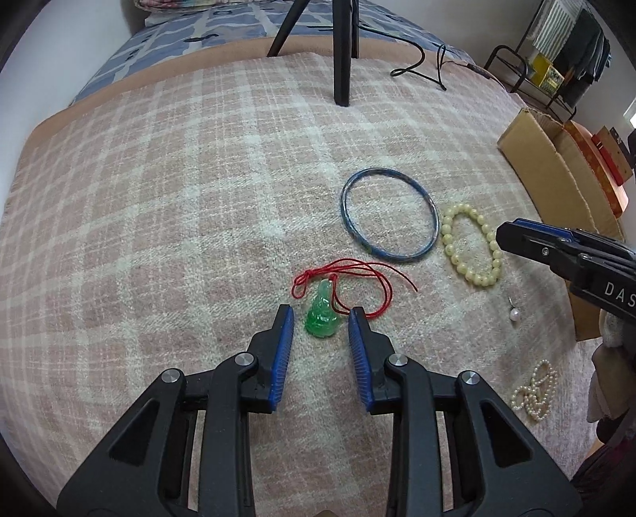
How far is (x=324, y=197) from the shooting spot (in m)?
0.151

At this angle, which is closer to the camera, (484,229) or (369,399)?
(369,399)

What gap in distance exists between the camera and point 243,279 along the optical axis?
12.5 centimetres

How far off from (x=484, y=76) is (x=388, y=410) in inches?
24.18

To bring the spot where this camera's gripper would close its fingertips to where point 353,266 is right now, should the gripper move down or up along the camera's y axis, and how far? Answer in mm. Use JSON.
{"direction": "up", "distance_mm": 26}

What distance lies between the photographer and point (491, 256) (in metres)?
0.150

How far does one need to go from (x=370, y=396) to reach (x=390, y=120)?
21.4cm

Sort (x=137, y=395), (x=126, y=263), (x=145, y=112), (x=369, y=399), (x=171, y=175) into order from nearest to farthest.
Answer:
(x=369, y=399)
(x=137, y=395)
(x=126, y=263)
(x=171, y=175)
(x=145, y=112)

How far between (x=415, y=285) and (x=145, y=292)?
15.7 centimetres

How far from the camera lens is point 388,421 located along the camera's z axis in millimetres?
103

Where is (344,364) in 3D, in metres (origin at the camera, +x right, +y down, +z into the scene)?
(0.013, 0.057, 0.114)

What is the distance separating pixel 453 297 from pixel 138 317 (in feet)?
0.613

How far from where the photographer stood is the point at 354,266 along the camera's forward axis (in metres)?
0.135

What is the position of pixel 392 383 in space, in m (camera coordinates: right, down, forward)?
(0.024, 0.044, 0.070)

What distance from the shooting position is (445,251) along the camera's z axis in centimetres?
14.6

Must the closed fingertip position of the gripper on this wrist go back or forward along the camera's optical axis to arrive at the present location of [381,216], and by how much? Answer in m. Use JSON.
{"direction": "forward", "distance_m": 0.019}

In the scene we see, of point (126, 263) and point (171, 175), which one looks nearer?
point (126, 263)

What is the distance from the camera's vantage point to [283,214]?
0.143m

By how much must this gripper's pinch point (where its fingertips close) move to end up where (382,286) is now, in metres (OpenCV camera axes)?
(0.035, -0.015, 0.002)

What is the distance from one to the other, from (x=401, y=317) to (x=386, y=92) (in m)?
0.227

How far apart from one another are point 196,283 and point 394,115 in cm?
21.5

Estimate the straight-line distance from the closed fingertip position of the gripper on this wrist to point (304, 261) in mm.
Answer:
30

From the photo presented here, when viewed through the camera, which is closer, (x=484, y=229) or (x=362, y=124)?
(x=484, y=229)

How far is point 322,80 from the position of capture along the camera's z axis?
0.213 meters

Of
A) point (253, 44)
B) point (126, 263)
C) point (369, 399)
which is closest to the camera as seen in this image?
point (369, 399)

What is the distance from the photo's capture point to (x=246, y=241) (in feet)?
0.437

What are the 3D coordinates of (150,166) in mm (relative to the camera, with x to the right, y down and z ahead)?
(-128, -64, 147)
